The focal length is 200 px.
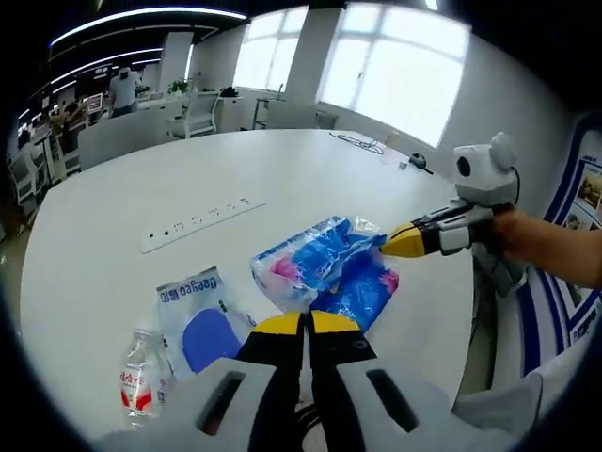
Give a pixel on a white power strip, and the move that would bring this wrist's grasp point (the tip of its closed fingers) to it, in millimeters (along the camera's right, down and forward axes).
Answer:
[198,221], offset (-217, -55, 234)

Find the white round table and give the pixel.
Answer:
(122, 188)

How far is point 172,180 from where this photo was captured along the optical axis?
45.1 cm

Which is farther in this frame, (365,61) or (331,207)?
(365,61)

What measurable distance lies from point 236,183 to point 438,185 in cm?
123.9

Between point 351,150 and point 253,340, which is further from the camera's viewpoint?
point 351,150

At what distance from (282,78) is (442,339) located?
141.97 inches

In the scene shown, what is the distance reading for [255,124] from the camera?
111.13 inches

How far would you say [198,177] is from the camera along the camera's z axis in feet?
1.603

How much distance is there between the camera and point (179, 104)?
1925mm

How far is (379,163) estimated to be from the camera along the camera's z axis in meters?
1.024

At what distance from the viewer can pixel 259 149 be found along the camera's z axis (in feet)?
2.460

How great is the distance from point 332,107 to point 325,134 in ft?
4.485

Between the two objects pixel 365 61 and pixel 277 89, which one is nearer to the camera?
pixel 365 61

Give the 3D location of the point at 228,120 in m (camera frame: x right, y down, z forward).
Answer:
(-1.278, -1.686, 2.727)

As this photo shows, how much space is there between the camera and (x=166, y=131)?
6.056ft

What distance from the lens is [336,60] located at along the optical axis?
6.557ft

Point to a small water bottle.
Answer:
(143, 377)

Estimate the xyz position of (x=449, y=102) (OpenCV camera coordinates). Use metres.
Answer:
(1.540, -1.314, 1.416)

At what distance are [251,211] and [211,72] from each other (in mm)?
5605
